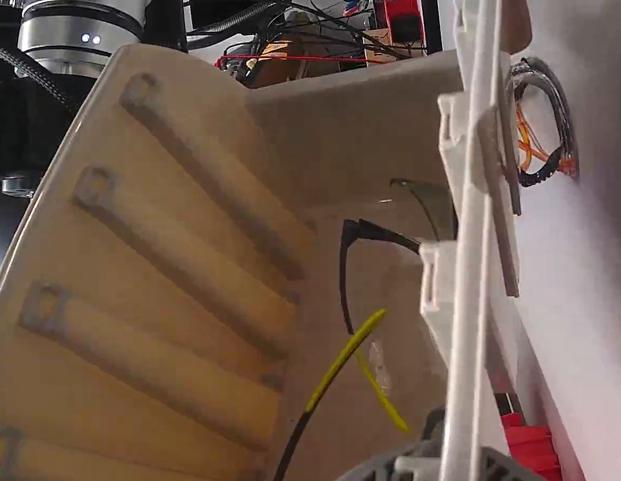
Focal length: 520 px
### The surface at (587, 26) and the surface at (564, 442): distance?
about 0.339 m

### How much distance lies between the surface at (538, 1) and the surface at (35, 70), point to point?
about 0.302 m

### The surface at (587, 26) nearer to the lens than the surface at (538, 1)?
yes

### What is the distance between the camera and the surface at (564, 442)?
about 0.401 m

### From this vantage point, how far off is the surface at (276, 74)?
about 1.564 m

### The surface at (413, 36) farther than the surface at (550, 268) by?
about 0.685 m

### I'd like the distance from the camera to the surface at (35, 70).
about 0.310 m

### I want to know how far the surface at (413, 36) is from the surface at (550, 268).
about 0.813 m

